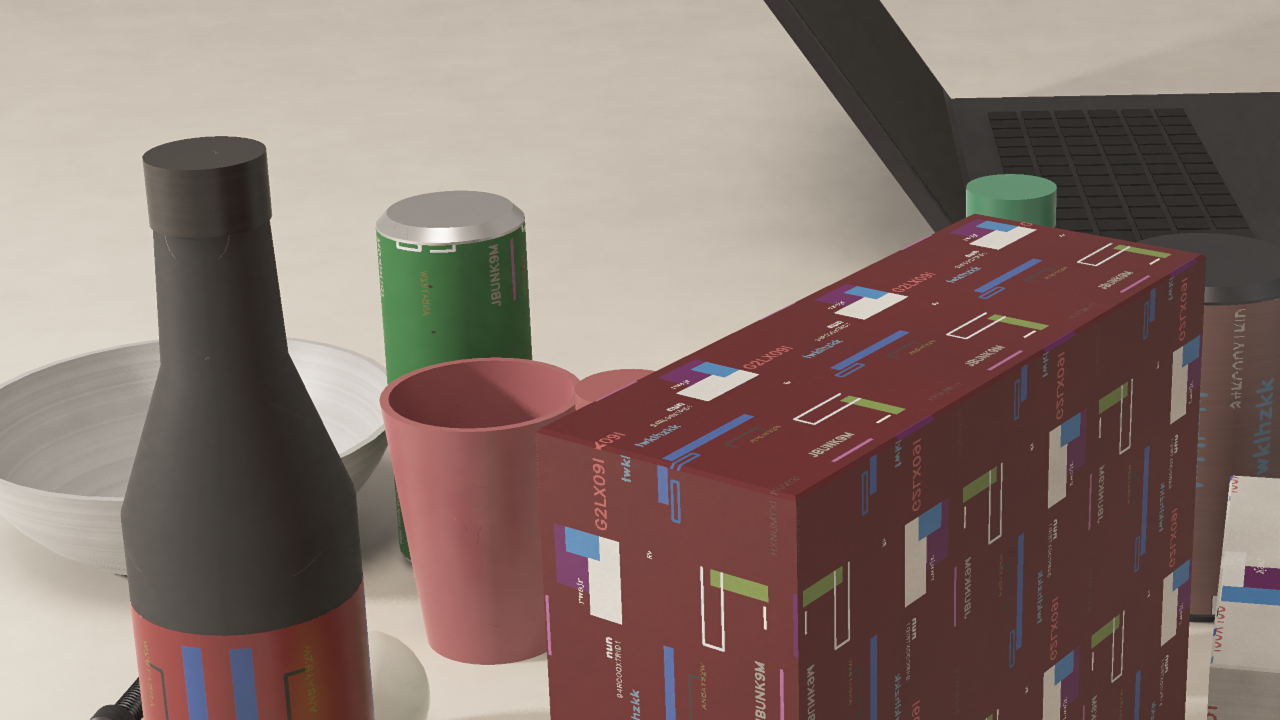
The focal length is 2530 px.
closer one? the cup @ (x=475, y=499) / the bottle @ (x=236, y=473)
The bottle.

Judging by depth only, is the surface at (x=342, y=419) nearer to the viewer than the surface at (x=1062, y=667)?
No.

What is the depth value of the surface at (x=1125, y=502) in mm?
568 mm.

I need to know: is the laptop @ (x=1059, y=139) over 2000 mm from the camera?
No.

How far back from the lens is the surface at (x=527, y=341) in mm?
907 mm.

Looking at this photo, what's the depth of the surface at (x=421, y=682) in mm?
786 mm.

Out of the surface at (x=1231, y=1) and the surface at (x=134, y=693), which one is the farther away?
The surface at (x=1231, y=1).

